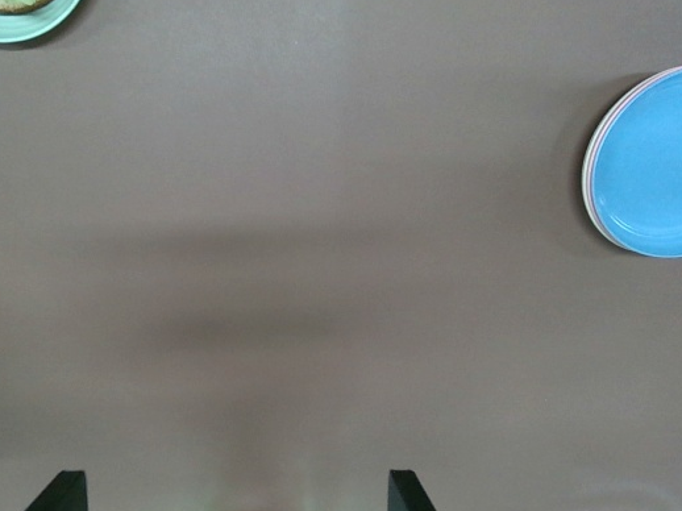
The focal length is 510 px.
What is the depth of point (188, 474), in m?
0.676
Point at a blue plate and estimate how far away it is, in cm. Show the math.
Pixel: (637, 157)
Endpoints: (635, 87), (635, 250)
Size in the image = 250 − 87 = 163 px
Physical size ≈ 18.1 cm
Distance from the camera = focal length × physical size / size in the image = 510 × 18.1 / 163 = 56.6 cm
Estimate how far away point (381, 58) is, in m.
0.519
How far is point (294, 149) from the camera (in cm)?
54.4
